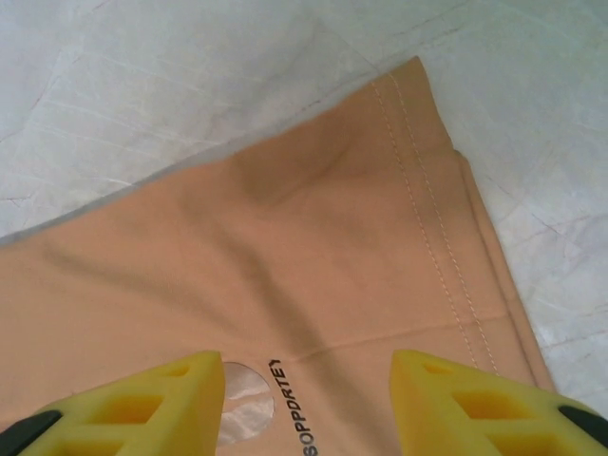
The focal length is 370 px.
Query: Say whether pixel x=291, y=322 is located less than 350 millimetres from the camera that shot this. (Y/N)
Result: Y.
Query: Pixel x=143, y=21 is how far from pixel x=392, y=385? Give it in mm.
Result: 148
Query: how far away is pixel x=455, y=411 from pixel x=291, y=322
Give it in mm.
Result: 93
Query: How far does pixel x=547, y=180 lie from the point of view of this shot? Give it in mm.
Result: 128
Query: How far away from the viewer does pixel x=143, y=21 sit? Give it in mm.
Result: 137
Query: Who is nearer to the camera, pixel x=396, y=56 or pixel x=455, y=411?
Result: pixel x=455, y=411
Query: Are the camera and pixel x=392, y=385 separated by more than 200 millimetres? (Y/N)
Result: N.
